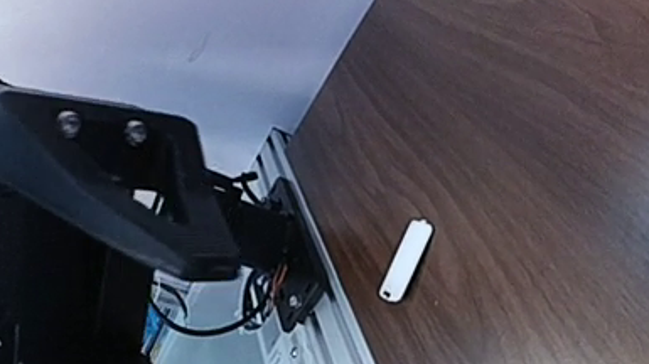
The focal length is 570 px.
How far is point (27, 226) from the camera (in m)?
0.151
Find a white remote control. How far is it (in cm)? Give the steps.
Location: (420, 231)
Endpoints: (388, 301), (424, 219)
Apparent size = sqrt((424 - 388)**2 + (301 - 219)**2) = 90 px
True size ~ 6.5 cm
Distance from the camera = focal length * true size / apparent size = 570 * 6.5 / 90 = 41.2 cm
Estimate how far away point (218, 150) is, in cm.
73.2
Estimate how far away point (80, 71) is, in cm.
62.0
